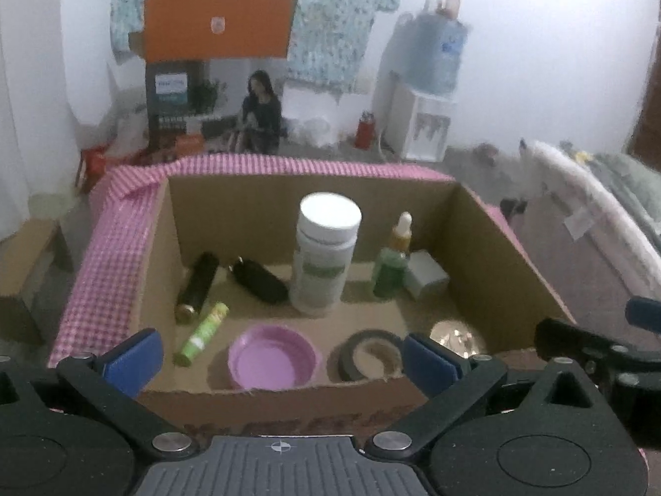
If the wrist rolled 180 degrees so the camera is upside down, would the green tube show up to the right or left of the white bottle at pixel (329, 220)?
Answer: Right.
If this photo were mirrored left-to-right, would the green tube then appear to the left of the white bottle at pixel (329, 220)?
Answer: No.
